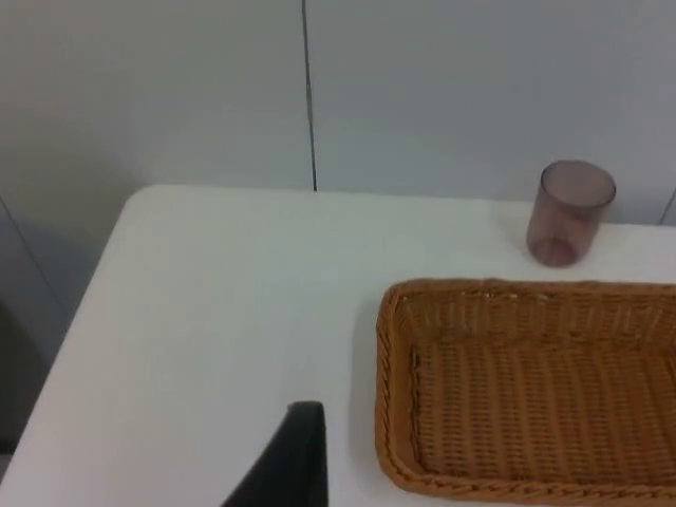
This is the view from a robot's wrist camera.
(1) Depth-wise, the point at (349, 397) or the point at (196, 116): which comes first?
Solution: The point at (349, 397)
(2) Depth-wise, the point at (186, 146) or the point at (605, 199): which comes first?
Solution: The point at (605, 199)
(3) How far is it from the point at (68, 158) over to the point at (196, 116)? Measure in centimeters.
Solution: Approx. 16.8 cm
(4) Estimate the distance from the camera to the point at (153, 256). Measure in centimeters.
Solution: Approx. 70.5 cm
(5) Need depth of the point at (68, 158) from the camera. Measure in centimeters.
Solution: Approx. 76.2 cm
